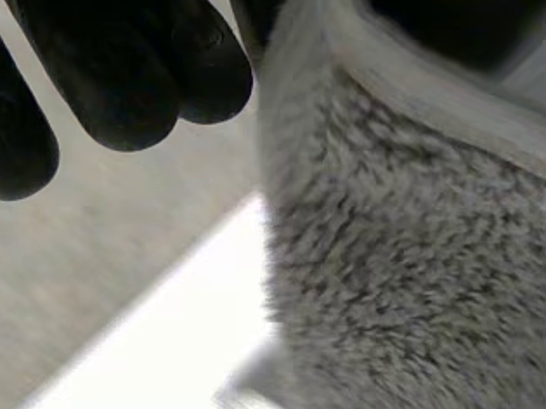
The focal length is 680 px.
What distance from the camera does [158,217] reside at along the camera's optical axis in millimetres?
669

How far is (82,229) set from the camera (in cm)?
63.5

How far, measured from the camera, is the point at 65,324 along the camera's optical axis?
25.04 inches

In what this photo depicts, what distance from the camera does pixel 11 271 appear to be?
60.9cm

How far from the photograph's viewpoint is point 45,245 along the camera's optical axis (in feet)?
2.038

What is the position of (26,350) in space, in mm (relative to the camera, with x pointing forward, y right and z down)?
(622, -230, 137)

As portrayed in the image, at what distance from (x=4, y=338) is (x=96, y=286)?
0.096m

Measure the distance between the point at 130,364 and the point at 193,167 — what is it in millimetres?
210

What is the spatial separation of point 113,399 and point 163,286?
14.0 cm

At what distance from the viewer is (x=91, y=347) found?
641 millimetres

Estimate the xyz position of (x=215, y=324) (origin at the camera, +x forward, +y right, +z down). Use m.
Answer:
(0.541, -0.046, 0.095)

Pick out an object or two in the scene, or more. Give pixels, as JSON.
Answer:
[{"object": "fluffy towel", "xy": [470, 285]}]

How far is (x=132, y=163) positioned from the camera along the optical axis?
0.652 m

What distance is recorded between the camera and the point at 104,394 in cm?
55.2
